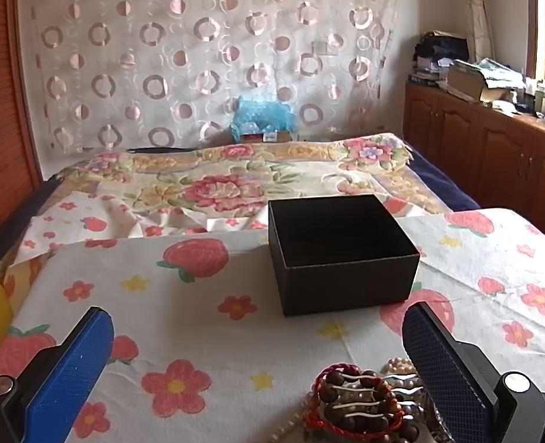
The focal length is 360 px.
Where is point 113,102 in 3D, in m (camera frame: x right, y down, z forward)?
(-0.956, -0.709, 1.944)

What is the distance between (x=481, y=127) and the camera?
1.56 m

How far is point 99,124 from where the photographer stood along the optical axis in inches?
78.14

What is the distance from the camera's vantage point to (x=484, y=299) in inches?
13.02

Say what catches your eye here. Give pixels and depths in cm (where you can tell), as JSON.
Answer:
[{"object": "floral quilt", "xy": [248, 178], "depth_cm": 130.5}, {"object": "strawberry-print cloth", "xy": [201, 336], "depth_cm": 30.6}, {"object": "open black box", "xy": [342, 254]}]

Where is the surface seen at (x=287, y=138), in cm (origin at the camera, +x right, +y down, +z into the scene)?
(8.9, -47.5, 202.9)

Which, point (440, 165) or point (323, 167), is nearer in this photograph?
point (323, 167)

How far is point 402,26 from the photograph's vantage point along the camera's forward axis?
2000mm

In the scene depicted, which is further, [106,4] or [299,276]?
[106,4]

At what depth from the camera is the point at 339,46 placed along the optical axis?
78.86 inches

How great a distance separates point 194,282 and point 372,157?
1224mm

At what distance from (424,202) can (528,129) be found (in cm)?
70.6

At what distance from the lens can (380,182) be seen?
4.190 ft

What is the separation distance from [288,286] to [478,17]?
2239 mm

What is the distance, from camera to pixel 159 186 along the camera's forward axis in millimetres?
1248

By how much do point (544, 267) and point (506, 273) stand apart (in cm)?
7.0

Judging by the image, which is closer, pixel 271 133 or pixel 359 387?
pixel 359 387

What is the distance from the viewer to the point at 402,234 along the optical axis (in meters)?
0.34
